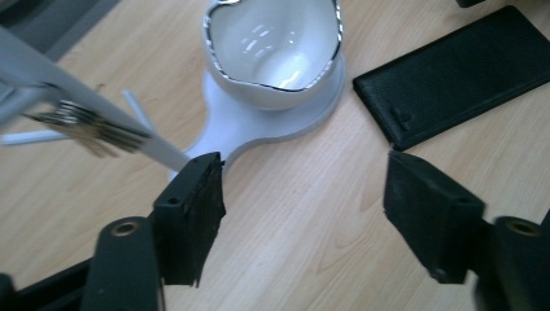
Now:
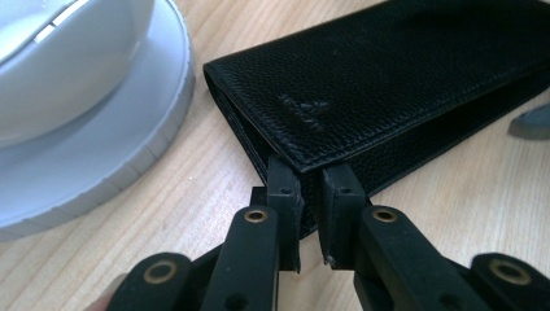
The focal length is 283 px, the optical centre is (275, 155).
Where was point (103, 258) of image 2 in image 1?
[313, 151]
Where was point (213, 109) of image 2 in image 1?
[353, 92]
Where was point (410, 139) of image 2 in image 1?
[454, 107]
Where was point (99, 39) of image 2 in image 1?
[331, 72]
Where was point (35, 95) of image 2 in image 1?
[313, 91]
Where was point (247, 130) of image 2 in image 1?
[371, 102]
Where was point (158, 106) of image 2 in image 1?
[332, 92]
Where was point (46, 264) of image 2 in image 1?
[293, 152]
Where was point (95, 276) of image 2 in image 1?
[311, 157]
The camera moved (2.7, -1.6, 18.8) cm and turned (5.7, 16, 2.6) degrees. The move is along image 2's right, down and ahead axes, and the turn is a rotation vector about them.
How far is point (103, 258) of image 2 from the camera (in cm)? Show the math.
Match in image 1: (313, 151)
Lens distortion: small
Without the rotation = (313, 151) rotated by (-5.7, -16, -2.6) degrees = (234, 179)
Parallax in x = 234 - 103 = 131 px
Pixels from centre = 234 - 275 = -41 px
Depth = (focal length * move right - pixels from centre * move ahead) / parallax = (283 * 2.7 - (-41) * 18.8) / 131 = (764.1 - (-770.8)) / 131 = 1534.9 / 131 = 11.7 cm
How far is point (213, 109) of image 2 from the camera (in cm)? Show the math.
Match in image 1: (353, 92)
Lens distortion: small
Without the rotation = (353, 92) rotated by (-5.7, -16, -2.6) degrees = (269, 121)
Parallax in x = 269 - 213 = 56 px
Pixels from centre = 269 - 275 = -6 px
Depth = (focal length * move right - pixels from centre * move ahead) / parallax = (283 * 2.7 - (-6) * 18.8) / 56 = (764.1 - (-112.8)) / 56 = 876.9 / 56 = 15.7 cm
